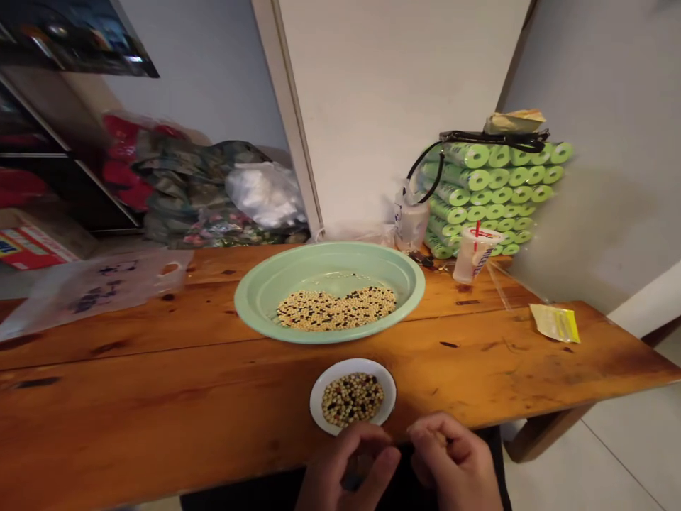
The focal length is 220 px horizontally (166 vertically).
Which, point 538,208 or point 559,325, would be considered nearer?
point 559,325

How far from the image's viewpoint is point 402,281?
497 millimetres

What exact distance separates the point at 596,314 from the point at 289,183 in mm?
1222

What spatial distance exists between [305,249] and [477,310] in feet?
1.459

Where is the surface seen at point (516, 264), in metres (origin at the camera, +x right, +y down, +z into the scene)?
(0.602, 0.040, 0.659)

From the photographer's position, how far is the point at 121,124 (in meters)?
1.496

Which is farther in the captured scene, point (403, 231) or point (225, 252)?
point (225, 252)

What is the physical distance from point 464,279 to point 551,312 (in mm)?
207

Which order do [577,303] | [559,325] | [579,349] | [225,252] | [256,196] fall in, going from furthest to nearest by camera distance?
[256,196]
[225,252]
[577,303]
[559,325]
[579,349]

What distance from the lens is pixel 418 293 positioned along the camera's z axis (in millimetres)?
384

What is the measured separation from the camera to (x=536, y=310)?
0.412m

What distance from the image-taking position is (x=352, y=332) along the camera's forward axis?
33.3 cm

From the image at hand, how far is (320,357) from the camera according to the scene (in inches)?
15.84

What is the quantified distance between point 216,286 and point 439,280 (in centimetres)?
56.8

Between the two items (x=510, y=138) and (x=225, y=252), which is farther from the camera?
(x=225, y=252)

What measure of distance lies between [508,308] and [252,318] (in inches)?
20.15

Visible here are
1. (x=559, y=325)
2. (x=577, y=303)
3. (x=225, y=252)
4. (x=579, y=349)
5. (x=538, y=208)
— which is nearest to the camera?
(x=579, y=349)

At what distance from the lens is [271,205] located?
1097 mm

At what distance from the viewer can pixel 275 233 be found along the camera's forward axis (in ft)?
4.205

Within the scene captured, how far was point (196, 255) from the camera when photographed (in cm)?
79.9

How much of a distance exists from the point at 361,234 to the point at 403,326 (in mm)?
398

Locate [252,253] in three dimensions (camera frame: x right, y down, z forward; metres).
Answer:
(-0.286, -0.007, 0.847)

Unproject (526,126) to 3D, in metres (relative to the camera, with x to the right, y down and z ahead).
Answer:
(0.392, -0.365, 0.406)
